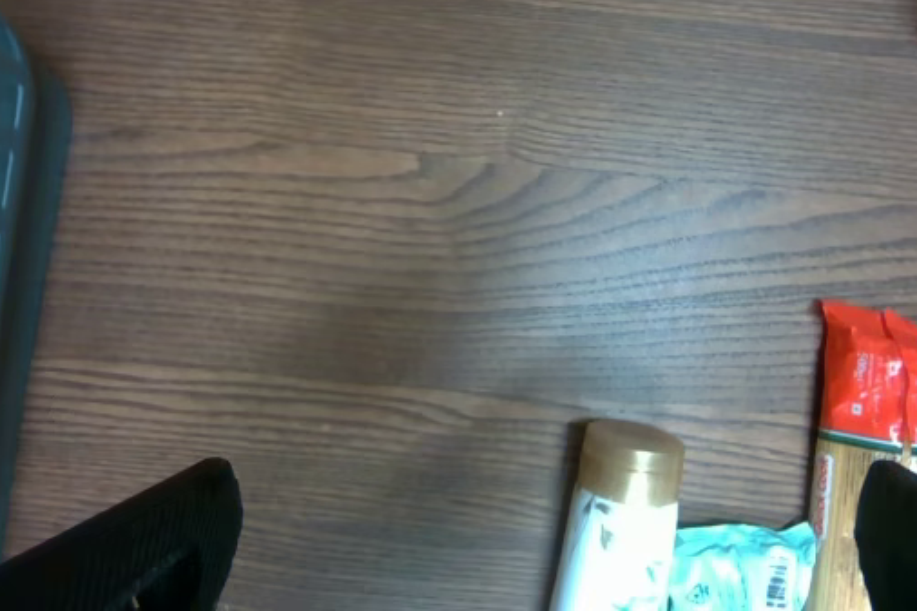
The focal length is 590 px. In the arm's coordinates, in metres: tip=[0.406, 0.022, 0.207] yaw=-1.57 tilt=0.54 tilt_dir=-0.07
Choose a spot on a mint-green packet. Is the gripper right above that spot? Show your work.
Mint-green packet: at (742, 566)
Going straight down, the gripper lands at: (519, 384)
Error right in the image ≈ 0.108 m
Error up in the image ≈ -0.084 m
Image right, in the arm's axes = (cos(yaw), sin(yaw)) = (cos(-1.57), sin(-1.57)) = (0.001, -1.000)
Image up, in the arm's axes = (-sin(yaw), cos(yaw)) = (1.000, 0.001)
Move = error right × image right + error up × image up = 0.108 × (0.001, -1.000) + (-0.084) × (1.000, 0.001) = (-0.084, -0.108) m
Target = tip + move = (0.406, 0.022) + (-0.084, -0.108) = (0.322, -0.086) m
Distance to move = √((-0.084)² + (-0.108)²) = 0.137 m
Lined up (within 0.02 m)? 0.137 ≥ 0.02, so no
